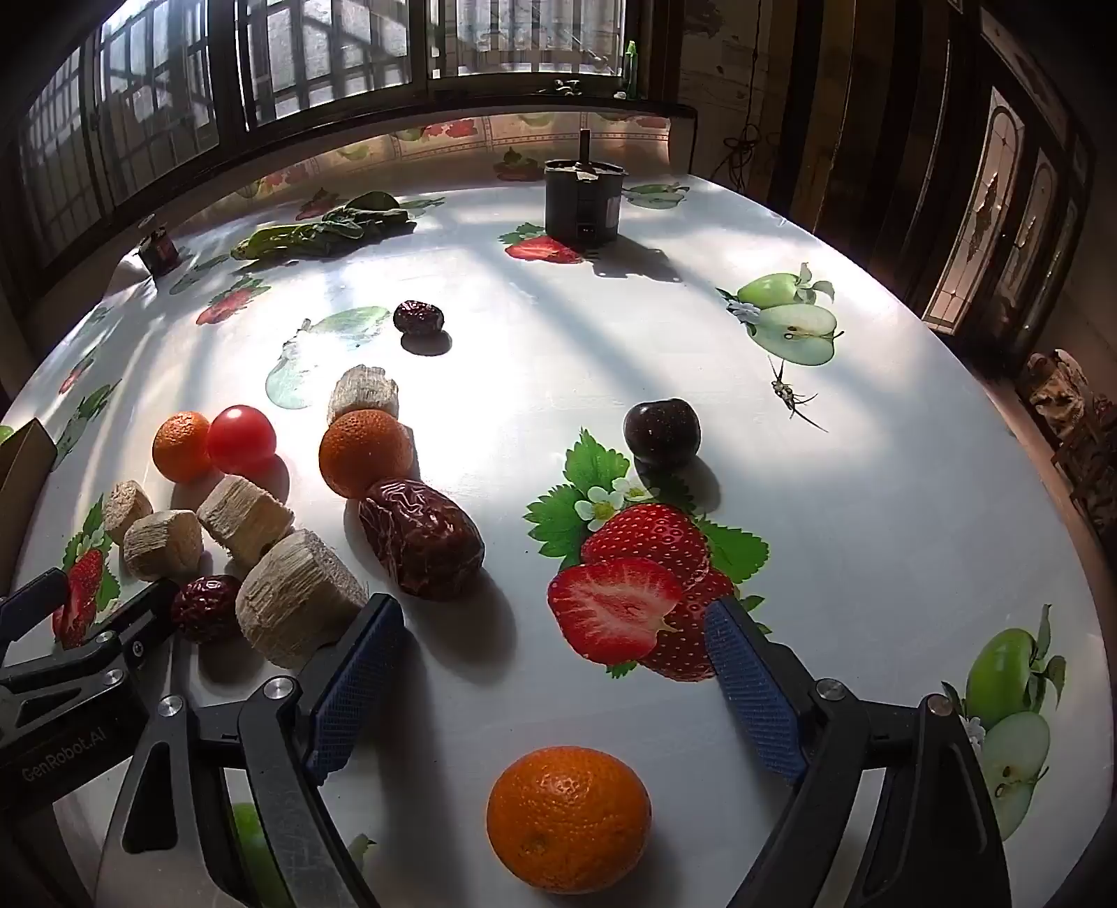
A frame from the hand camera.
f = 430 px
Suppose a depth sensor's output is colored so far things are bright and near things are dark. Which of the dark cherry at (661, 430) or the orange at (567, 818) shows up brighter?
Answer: The dark cherry
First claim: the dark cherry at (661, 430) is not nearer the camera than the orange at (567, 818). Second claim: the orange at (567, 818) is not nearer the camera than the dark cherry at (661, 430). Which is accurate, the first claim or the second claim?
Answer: The first claim
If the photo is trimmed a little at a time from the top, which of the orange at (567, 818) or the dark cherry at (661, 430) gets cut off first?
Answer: The dark cherry
